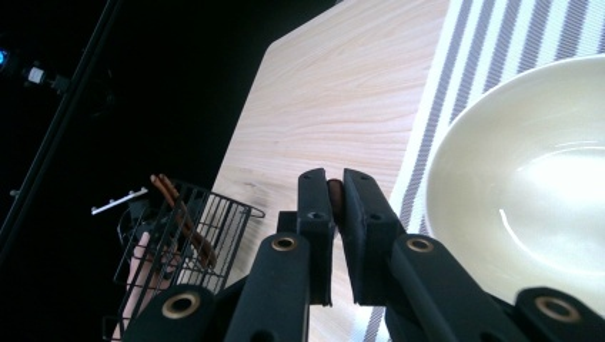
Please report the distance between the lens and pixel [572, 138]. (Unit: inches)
6.9 in
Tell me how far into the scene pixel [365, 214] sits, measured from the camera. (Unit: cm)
7.9 cm
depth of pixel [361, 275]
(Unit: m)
0.079 m
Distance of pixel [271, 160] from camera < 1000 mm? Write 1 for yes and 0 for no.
1
